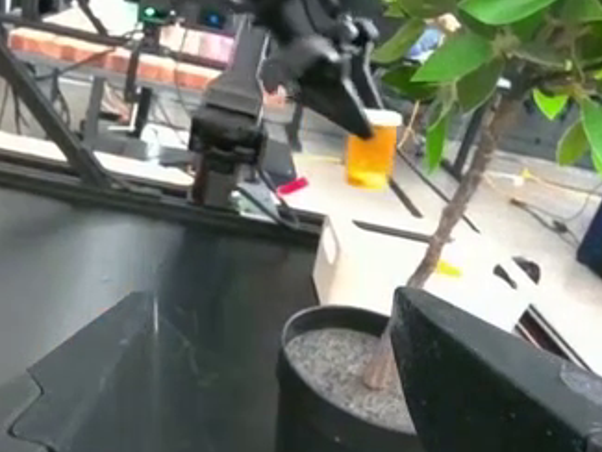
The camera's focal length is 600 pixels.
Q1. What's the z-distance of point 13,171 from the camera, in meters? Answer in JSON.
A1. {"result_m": 0.677}

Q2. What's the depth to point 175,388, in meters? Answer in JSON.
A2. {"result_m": 0.438}

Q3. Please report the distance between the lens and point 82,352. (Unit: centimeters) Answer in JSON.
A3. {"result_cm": 7.7}

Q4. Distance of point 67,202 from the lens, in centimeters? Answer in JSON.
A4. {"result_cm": 67.8}

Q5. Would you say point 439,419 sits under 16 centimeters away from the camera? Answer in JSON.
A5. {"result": true}

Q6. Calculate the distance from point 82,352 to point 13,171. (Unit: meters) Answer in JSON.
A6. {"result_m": 0.680}

